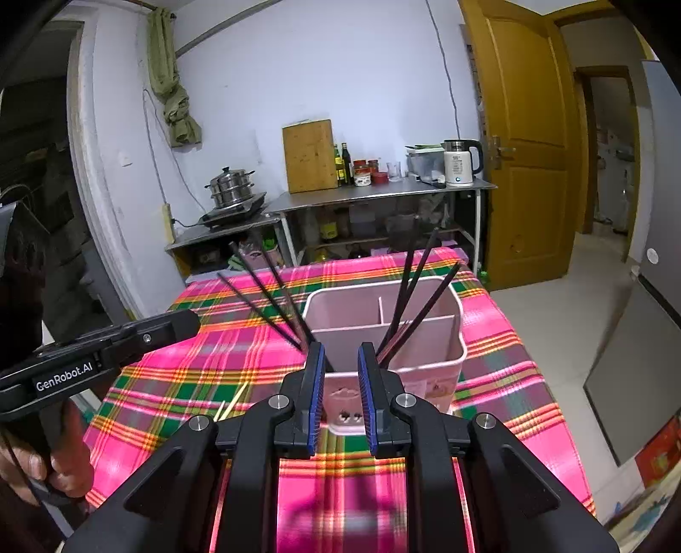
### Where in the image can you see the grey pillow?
grey pillow not found

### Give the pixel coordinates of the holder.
(429, 340)

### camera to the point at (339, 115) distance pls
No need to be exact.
1367mm

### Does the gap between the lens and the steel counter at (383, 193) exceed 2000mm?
no

